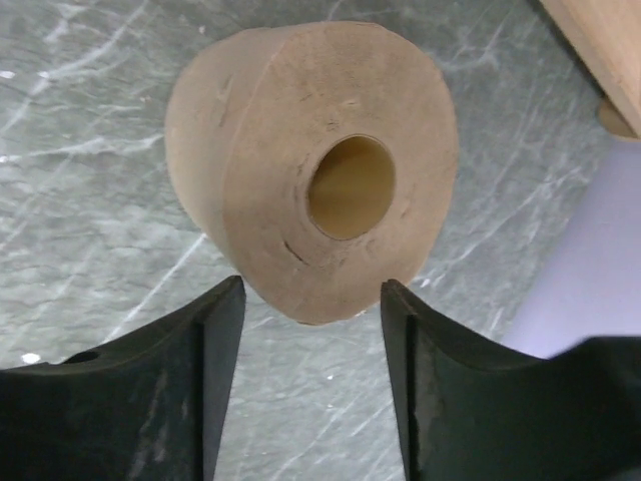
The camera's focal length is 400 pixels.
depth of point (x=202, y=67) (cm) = 16.6
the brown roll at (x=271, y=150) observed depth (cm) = 12.5
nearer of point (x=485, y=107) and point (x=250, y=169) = point (x=250, y=169)
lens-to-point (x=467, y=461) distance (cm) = 7.1
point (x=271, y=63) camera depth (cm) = 11.5
